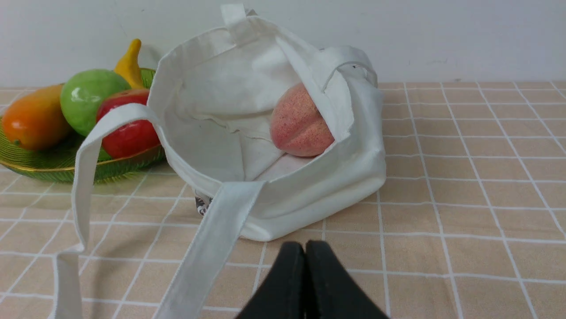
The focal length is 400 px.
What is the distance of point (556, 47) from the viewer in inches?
20.14

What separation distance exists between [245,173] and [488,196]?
0.713 ft

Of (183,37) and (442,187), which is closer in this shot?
(442,187)

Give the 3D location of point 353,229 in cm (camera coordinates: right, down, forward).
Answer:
(5.6, 5.3, 32.0)

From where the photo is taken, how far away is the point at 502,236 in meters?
0.314

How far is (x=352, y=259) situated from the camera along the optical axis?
0.293 metres

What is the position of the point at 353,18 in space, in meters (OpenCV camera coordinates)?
(0.087, -0.180, 0.502)

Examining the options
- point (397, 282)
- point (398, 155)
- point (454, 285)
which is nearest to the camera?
point (454, 285)

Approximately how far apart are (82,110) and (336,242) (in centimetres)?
27.0

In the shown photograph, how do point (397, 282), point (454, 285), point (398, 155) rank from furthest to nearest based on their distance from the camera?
point (398, 155) → point (397, 282) → point (454, 285)

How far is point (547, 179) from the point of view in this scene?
373 mm

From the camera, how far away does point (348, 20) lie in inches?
19.82

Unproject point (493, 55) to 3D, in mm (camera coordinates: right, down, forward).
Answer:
(273, -140, 524)

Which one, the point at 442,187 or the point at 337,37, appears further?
the point at 337,37

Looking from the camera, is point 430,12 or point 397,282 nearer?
point 397,282

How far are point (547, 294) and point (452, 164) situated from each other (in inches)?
13.17

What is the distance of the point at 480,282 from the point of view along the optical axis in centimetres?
8.6

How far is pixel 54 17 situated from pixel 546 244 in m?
0.603

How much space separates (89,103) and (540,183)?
42.6cm

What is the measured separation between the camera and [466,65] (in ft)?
1.753

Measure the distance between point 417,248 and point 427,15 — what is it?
0.322 m

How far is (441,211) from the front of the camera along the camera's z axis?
0.338 meters

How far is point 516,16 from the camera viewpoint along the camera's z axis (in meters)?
0.491
